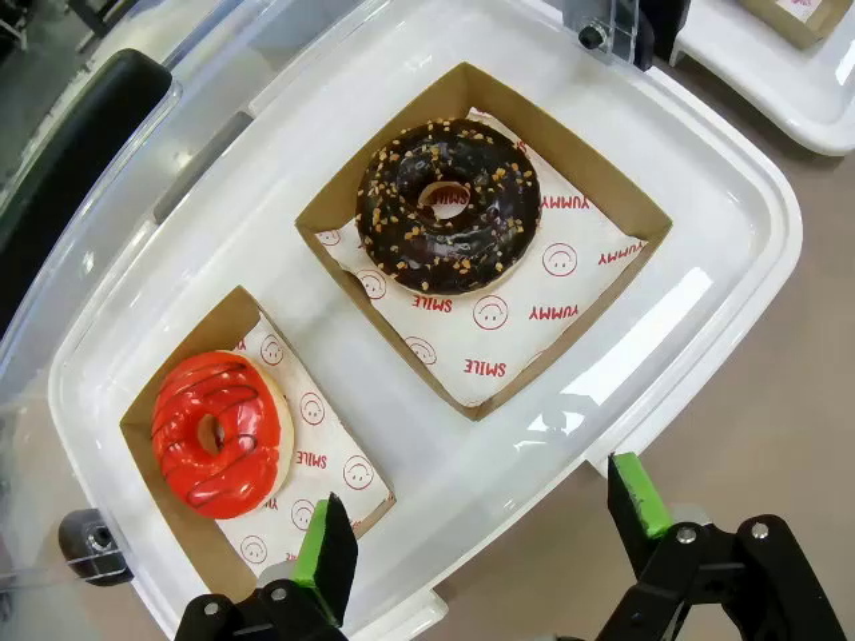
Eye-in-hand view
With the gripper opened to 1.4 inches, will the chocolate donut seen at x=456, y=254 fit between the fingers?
No.
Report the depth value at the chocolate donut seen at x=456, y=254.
Approximately 8.6 inches.
